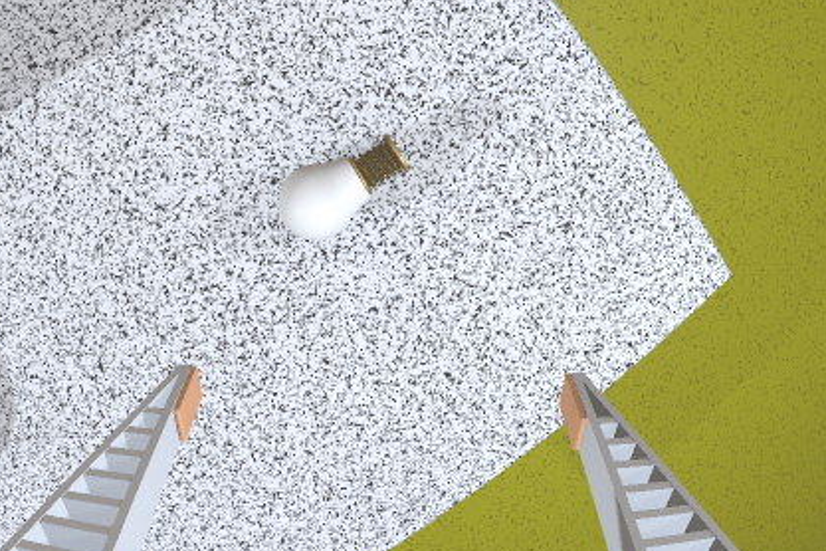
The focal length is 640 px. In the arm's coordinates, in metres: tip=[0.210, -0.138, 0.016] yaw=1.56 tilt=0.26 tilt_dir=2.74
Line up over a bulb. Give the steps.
Bulb: pixel (335, 191)
Spot straight below the gripper: (356, 266)
Offset right in the picture ≈ -0.008 m
Offset up in the picture ≈ 0.034 m
Picture right, in the arm's axes = (cos(yaw), sin(yaw)) = (cos(1.56), sin(1.56)) = (0.011, 1.000)
Picture up, in the arm's axes = (-sin(yaw), cos(yaw)) = (-1.000, 0.011)
Move = offset right * picture right + offset up * picture up = -0.008 * (0.011, 1.000) + 0.034 * (-1.000, 0.011) = (-0.034, -0.008) m
New position = tip + move = (0.210, -0.138) + (-0.034, -0.008) = (0.176, -0.146) m
Distance to move = sqrt((-0.034)^2 + (-0.008)^2) = 0.035 m
Lined up before the move (within 0.02 m)? 0.035 >= 0.02, so no
